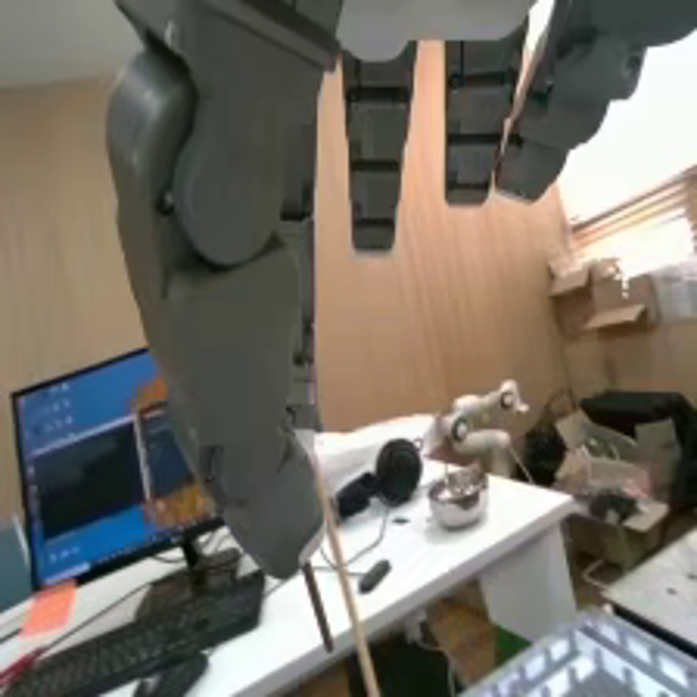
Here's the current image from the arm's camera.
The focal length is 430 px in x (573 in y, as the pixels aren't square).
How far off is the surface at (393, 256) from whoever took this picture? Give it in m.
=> The estimated depth of the surface at (393, 256) from the camera is 2.75 metres.
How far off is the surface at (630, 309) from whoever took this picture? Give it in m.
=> The estimated depth of the surface at (630, 309) from the camera is 2.65 metres.
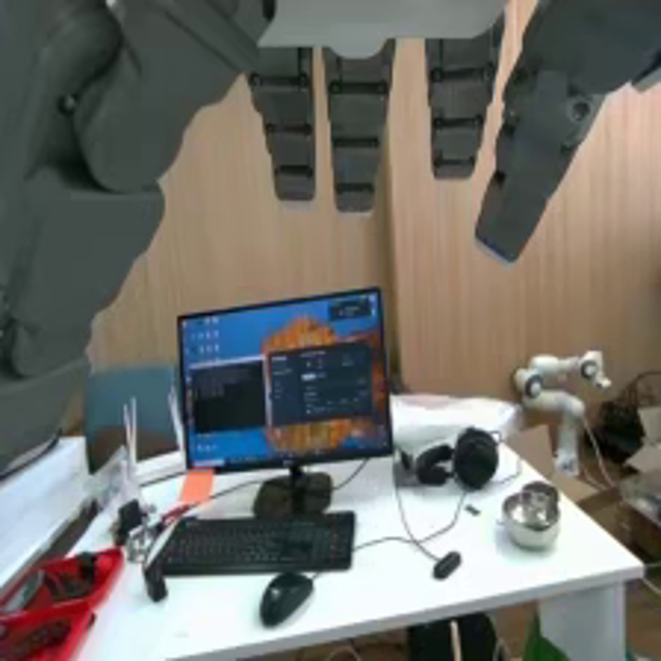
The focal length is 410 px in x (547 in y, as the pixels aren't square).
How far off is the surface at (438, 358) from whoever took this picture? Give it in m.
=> The estimated depth of the surface at (438, 358) from the camera is 2.60 metres.
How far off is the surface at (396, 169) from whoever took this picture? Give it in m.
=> The estimated depth of the surface at (396, 169) from the camera is 2.50 metres.
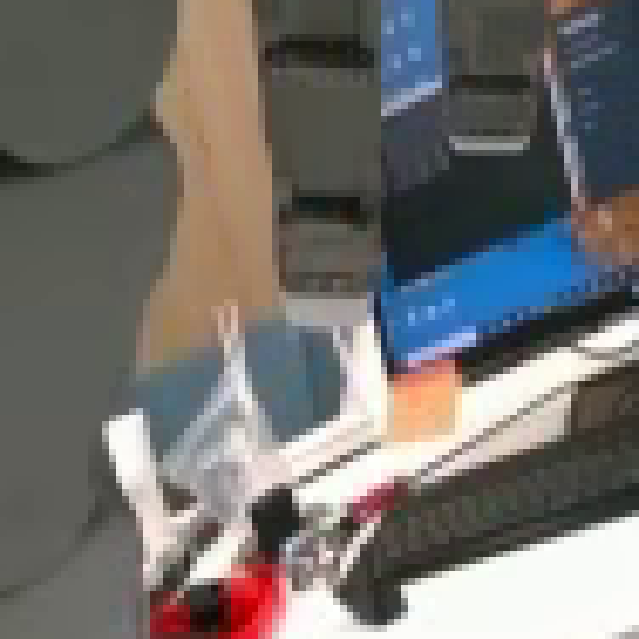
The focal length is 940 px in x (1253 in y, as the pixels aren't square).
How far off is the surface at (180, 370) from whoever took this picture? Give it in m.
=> The estimated depth of the surface at (180, 370) from the camera is 2.69 metres.
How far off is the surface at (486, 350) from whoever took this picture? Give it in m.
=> The estimated depth of the surface at (486, 350) from the camera is 0.95 metres.
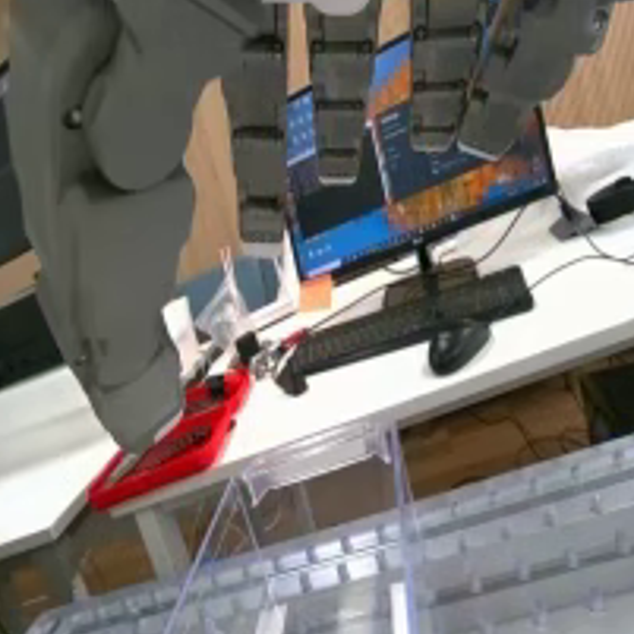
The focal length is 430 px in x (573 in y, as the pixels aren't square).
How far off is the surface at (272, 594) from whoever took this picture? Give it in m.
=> The estimated depth of the surface at (272, 594) from the camera is 0.27 metres.
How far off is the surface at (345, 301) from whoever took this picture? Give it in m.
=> The estimated depth of the surface at (345, 301) from the camera is 1.14 metres.
